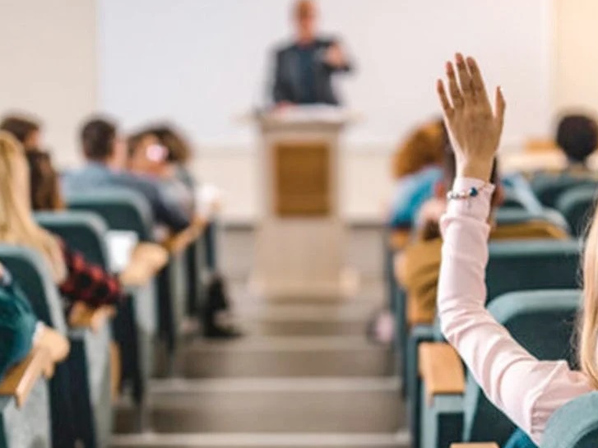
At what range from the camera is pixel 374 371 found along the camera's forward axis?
4.58m

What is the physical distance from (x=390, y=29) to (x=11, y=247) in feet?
19.1

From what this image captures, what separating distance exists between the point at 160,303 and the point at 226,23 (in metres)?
4.20

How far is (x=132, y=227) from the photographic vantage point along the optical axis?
3.92 metres

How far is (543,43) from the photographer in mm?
8105

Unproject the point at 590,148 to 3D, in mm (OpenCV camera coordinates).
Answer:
(1155, -300, 4436)

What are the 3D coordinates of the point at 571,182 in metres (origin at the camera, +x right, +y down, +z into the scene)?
(1.03, -0.16, 4.21)

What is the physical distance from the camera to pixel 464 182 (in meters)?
1.61

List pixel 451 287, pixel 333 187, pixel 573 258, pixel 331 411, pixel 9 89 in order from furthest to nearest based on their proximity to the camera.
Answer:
pixel 9 89, pixel 333 187, pixel 331 411, pixel 573 258, pixel 451 287

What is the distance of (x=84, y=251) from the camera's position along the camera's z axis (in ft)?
10.9

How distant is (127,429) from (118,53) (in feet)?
15.9

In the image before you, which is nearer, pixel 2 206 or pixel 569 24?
pixel 2 206

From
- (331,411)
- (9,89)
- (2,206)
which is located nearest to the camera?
(2,206)

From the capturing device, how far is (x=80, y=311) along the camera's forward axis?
3.11 m

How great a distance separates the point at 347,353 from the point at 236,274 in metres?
2.05

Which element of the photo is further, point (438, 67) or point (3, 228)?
point (438, 67)

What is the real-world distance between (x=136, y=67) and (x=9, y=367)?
6.18 metres

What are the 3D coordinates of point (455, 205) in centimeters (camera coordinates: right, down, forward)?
(23, -3, 162)

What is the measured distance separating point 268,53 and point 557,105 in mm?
2143

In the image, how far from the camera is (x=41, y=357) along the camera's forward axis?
2.44 meters

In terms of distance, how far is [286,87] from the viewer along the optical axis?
6541 millimetres

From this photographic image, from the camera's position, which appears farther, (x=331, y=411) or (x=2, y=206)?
(x=331, y=411)

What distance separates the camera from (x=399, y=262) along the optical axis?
145 inches
